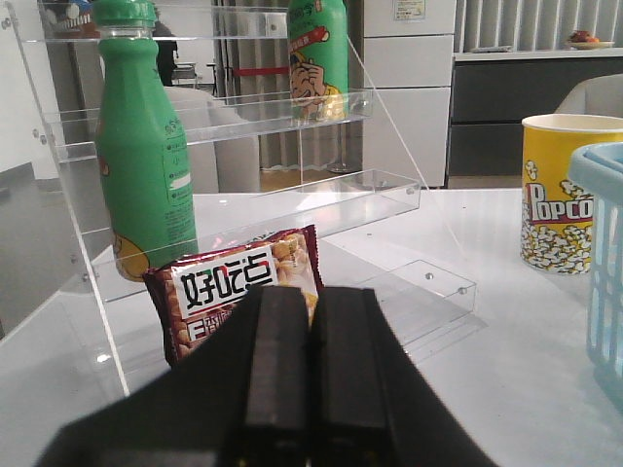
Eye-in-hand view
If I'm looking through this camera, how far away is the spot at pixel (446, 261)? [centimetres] The camera is 63.2 cm from the spot at pixel (446, 261).
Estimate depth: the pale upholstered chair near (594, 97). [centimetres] It's 159.1 cm away.
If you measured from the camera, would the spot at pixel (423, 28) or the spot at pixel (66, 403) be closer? The spot at pixel (66, 403) is the nearer one.
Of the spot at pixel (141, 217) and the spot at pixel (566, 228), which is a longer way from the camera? I'd go with the spot at pixel (566, 228).
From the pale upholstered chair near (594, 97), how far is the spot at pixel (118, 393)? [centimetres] About 169.7 cm, straight-line.
